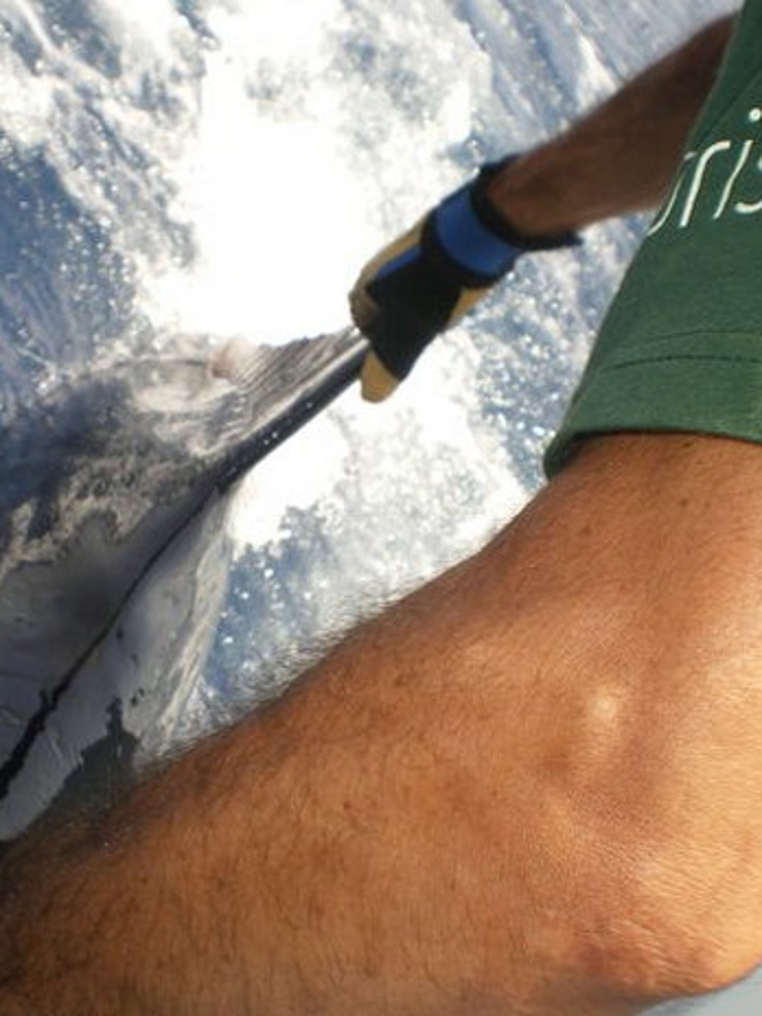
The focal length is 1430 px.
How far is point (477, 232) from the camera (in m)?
1.162
